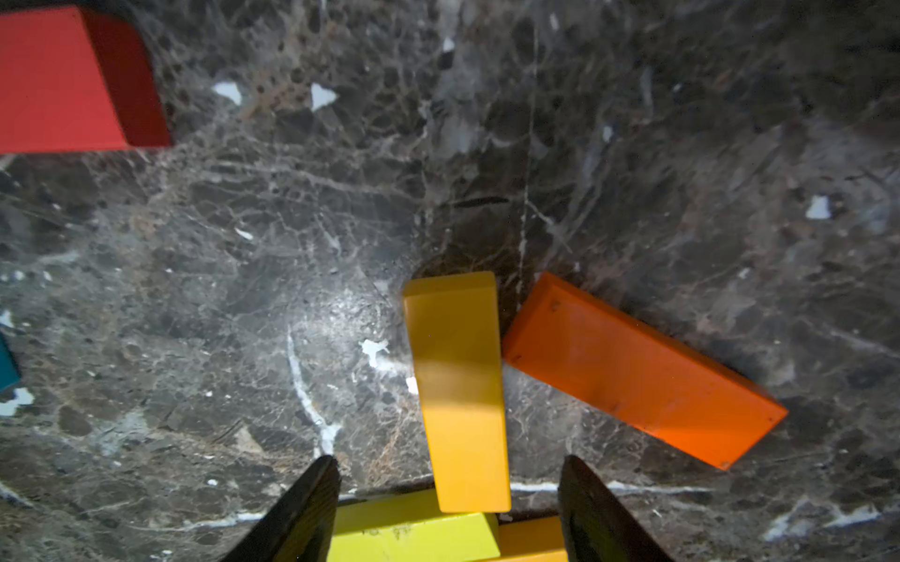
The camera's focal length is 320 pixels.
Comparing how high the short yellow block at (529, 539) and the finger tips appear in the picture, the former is lower.
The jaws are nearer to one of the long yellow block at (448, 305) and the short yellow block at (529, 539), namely the long yellow block.
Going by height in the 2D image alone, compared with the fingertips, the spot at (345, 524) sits lower.
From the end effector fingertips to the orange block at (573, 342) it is 2 inches.
